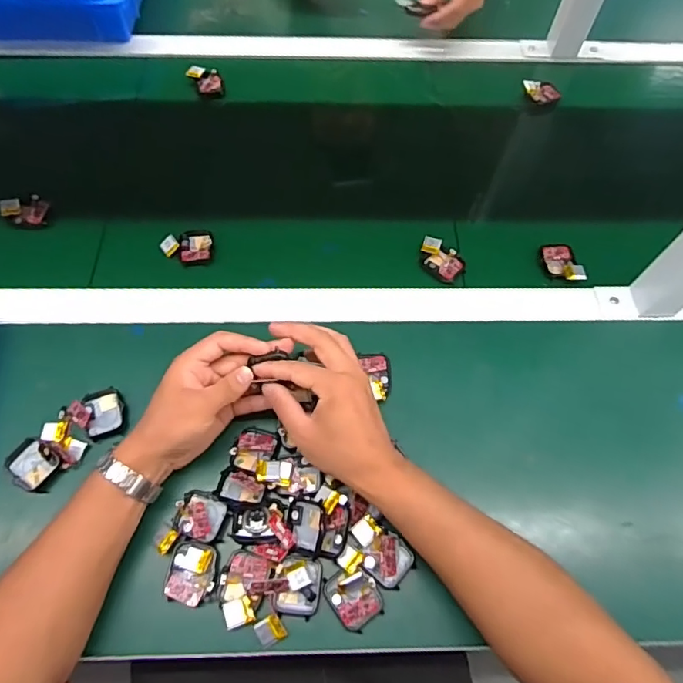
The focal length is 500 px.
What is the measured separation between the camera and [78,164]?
1.350 m

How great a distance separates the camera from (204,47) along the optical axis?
73.1 cm

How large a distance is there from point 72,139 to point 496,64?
3.645ft

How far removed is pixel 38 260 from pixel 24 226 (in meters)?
0.047

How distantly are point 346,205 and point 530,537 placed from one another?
3.394ft

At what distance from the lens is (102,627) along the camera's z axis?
0.394m

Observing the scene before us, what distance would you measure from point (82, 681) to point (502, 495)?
0.960 metres

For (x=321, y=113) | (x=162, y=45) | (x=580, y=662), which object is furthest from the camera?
(x=321, y=113)

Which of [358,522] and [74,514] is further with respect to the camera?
[358,522]

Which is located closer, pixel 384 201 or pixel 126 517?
pixel 126 517

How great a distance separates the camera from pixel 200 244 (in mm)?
561

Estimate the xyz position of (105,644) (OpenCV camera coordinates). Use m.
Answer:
(-0.182, 0.234, 0.388)

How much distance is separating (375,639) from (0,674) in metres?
0.262

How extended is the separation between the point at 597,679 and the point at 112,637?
35.0 centimetres

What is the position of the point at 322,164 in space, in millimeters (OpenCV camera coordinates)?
(-47, -445, 1264)

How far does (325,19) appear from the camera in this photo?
0.830 meters

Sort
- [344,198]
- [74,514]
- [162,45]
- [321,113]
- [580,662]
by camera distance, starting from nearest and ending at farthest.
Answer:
[580,662] → [74,514] → [162,45] → [321,113] → [344,198]

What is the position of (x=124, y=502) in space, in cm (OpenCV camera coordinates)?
(-17.1, 12.6, 39.5)

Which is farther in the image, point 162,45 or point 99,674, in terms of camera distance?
point 99,674

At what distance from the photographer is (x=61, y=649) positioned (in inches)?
14.07

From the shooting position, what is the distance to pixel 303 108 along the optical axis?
1.169 meters

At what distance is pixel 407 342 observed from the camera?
1.696ft

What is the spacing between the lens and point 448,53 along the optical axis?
0.740m
